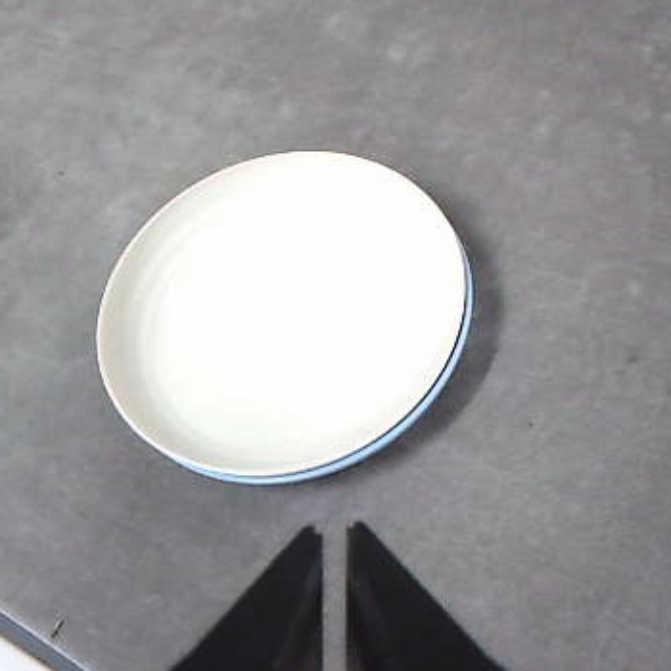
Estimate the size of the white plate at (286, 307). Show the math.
True size ≈ 19.8 cm
Edges: (135, 429), (434, 205)
Size in the image = √((434 − 135)² + (429 − 205)²) = 374 px
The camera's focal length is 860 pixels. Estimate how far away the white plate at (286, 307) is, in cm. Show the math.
Distance = focal length × true size ÷ size in the image = 860 × 19.8 ÷ 374 = 45.5 cm
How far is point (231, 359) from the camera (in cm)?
47.6
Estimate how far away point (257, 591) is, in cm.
10.1
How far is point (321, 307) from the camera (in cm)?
47.8
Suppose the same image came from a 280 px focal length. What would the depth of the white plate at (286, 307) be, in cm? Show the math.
Distance = focal length × true size ÷ size in the image = 280 × 19.8 ÷ 374 = 14.8 cm
